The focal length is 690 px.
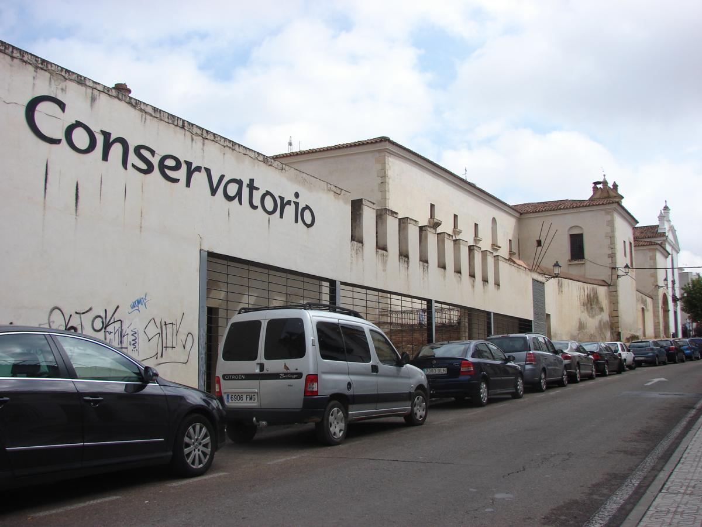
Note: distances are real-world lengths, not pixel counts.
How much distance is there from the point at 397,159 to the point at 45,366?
26300 millimetres

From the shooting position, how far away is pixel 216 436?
8.07 meters

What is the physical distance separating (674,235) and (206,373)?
77.3 meters

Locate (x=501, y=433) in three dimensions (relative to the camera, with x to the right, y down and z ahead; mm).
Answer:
(2388, 2705, 10922)

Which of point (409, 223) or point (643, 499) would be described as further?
point (409, 223)

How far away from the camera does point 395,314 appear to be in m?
21.8

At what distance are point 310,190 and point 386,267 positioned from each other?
13.6ft

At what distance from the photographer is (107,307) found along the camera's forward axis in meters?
11.3

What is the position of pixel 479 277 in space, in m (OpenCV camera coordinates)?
(5.12, 0.55, 27.23)

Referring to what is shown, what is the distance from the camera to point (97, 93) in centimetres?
1159

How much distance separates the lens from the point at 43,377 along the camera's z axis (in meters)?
6.23

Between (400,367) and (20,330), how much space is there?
689cm

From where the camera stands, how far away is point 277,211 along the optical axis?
50.9ft

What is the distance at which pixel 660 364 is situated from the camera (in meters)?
39.0

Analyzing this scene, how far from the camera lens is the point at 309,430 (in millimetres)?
12141

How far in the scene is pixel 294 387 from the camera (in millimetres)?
9625

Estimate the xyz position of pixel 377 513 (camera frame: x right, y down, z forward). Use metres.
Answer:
(0.23, 2.18, 5.97)

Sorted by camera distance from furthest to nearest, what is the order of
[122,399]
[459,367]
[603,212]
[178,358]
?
[603,212] → [459,367] → [178,358] → [122,399]

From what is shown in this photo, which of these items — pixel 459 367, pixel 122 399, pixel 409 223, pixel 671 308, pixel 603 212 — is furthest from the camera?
pixel 671 308

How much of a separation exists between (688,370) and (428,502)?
1039 inches

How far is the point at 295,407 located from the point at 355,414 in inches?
51.7

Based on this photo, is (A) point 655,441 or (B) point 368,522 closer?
(B) point 368,522

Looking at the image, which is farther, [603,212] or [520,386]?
[603,212]
